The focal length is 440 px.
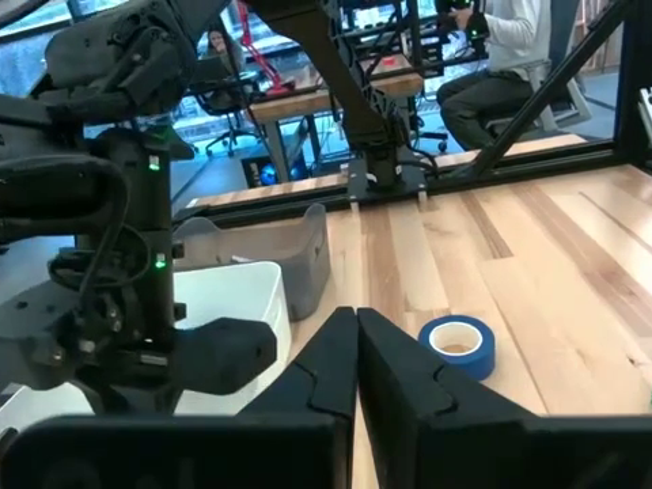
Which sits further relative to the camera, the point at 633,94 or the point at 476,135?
the point at 476,135

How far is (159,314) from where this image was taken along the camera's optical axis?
26.0 centimetres

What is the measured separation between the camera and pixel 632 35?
0.578 meters

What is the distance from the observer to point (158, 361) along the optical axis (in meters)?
0.246

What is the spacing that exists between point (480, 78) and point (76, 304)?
2275 mm

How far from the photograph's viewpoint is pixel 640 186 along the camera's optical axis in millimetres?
590

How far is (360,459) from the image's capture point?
311 mm

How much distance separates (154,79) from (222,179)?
3564 millimetres

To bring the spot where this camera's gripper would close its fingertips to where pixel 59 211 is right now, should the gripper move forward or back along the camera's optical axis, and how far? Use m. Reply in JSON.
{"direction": "forward", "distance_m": 0.105}

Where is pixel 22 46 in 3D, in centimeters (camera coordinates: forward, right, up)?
(423.4, -298.6, 194.4)

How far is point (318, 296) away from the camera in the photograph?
1.621ft

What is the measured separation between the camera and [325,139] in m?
3.313

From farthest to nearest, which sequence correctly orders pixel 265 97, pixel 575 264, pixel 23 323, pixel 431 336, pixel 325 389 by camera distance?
pixel 265 97 > pixel 575 264 > pixel 431 336 > pixel 23 323 > pixel 325 389

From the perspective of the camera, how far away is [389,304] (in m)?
0.469

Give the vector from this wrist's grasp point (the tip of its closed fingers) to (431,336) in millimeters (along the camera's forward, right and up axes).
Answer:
(266, 82, -58)

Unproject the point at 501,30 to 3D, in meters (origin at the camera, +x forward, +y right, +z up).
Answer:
(1.844, 0.732, 0.892)

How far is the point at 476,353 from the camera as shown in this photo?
348 mm

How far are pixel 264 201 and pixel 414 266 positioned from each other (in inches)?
13.75

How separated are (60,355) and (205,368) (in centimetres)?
6.9

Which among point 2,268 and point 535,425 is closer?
point 535,425

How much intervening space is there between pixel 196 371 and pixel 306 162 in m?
2.831

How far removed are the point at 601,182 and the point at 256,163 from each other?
7.118 ft

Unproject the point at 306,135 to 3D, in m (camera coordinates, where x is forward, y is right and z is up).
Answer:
(2.951, -0.134, 0.731)

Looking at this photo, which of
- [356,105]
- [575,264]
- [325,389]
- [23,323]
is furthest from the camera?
[356,105]

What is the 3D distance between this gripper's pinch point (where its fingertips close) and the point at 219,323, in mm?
168

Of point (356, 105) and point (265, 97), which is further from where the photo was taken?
point (265, 97)

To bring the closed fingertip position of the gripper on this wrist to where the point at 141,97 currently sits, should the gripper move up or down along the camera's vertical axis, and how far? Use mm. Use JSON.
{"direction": "up", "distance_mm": 100}
